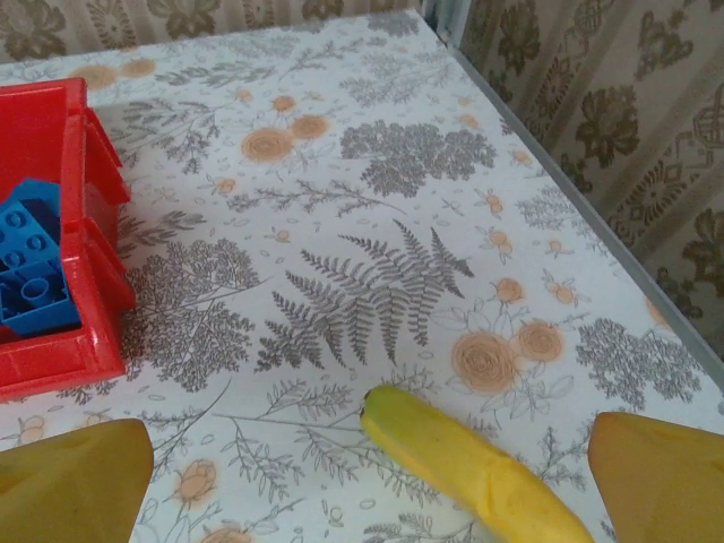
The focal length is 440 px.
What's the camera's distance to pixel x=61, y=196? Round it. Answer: About 22 centimeters
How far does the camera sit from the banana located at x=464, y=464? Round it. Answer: About 18 centimeters
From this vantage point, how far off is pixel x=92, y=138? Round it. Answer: About 26 centimeters
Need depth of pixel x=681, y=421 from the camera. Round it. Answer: About 26 centimeters
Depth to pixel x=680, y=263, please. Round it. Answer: About 34 centimeters
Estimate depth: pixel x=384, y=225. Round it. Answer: About 33 centimeters
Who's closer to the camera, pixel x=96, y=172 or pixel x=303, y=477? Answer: Pixel x=303, y=477
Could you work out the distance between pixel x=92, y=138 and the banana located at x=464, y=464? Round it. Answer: About 27 centimeters
